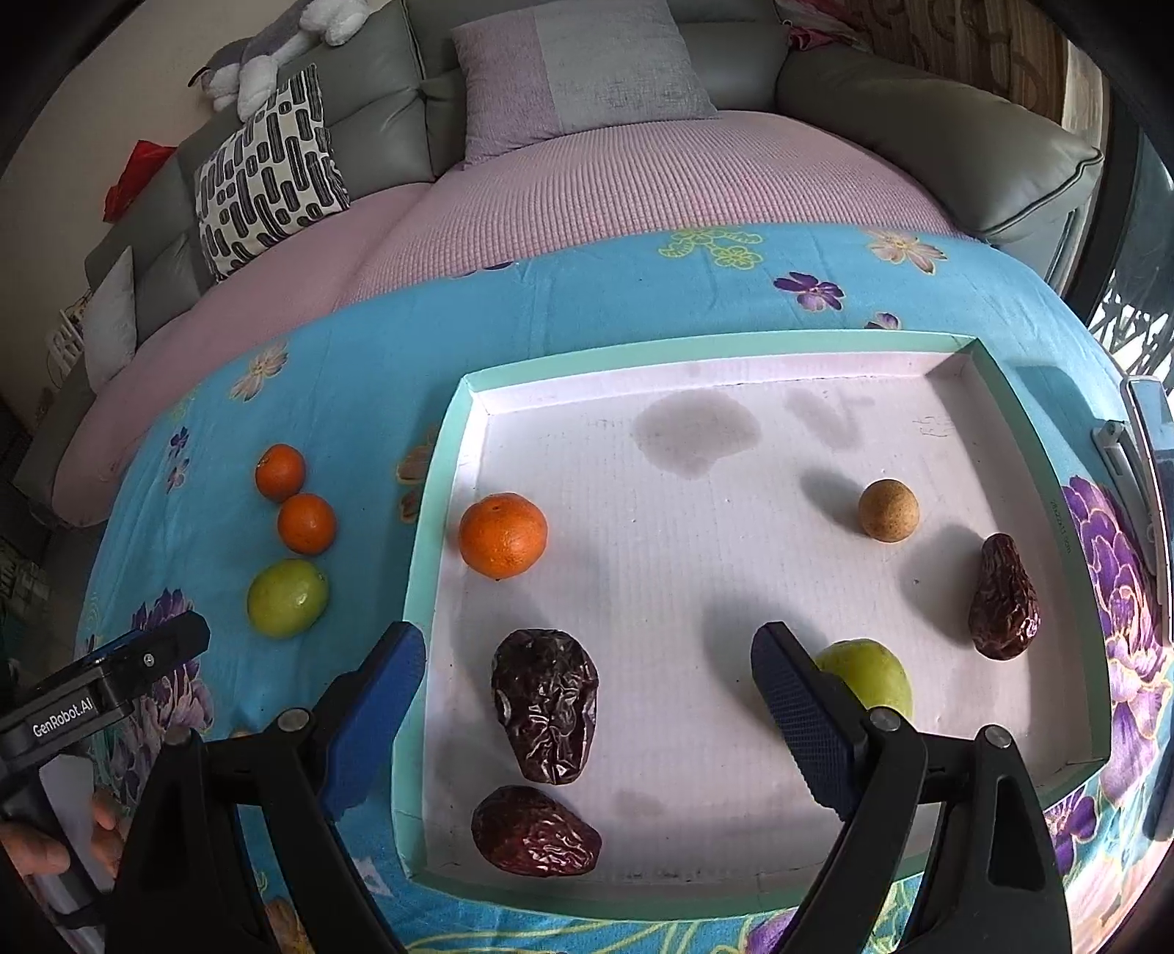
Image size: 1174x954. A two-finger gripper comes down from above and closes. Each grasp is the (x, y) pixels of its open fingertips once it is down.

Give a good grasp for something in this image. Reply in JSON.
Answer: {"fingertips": [[463, 593], [564, 506]]}

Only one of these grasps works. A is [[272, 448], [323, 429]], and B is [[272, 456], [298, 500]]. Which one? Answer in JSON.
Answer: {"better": "B", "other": "misses"}

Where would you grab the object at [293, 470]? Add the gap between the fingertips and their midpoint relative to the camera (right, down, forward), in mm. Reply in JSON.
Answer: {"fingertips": [[260, 512], [310, 441]], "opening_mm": 60, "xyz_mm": [-202, -19, 254]}

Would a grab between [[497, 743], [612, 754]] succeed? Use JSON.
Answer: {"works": true}

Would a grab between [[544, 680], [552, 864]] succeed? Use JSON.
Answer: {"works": false, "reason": "too_narrow"}

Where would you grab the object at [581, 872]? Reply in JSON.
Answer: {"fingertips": [[489, 743], [616, 760]]}

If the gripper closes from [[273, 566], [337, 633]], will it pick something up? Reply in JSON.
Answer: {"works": true}

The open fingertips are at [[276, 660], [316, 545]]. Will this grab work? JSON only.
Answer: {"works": false, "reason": "blocked"}

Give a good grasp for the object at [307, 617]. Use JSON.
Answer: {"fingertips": [[260, 640], [333, 561]]}

